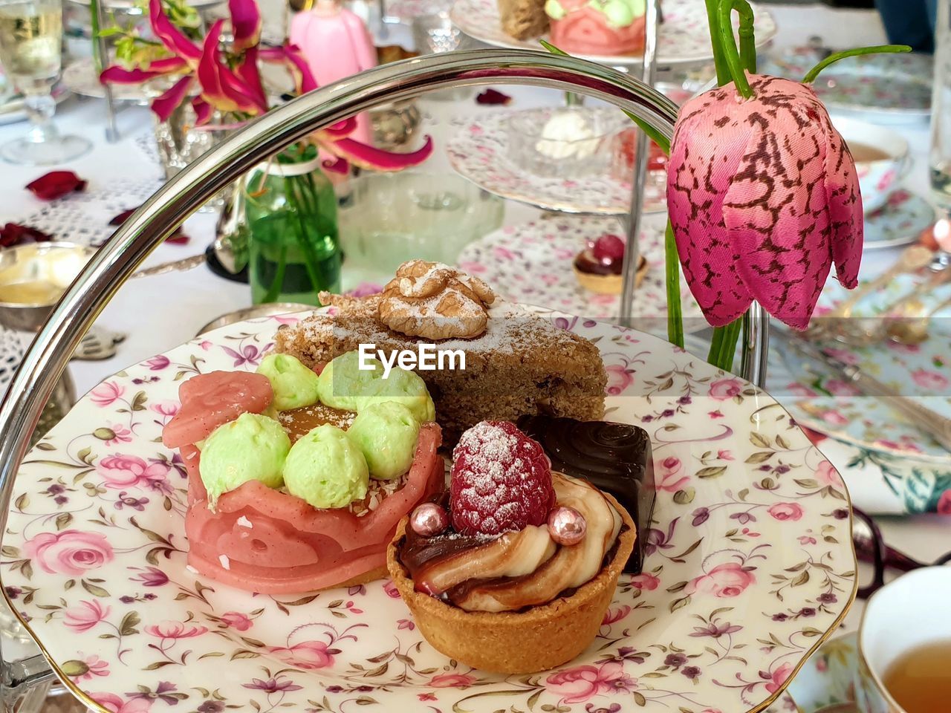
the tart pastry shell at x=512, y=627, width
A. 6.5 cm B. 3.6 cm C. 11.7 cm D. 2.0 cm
B

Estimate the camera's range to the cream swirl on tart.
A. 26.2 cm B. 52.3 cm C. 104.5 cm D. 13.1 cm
A

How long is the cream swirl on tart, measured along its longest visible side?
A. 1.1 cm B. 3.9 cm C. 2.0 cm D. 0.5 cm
B

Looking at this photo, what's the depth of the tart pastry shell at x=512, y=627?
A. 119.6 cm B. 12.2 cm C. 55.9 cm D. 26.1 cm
D

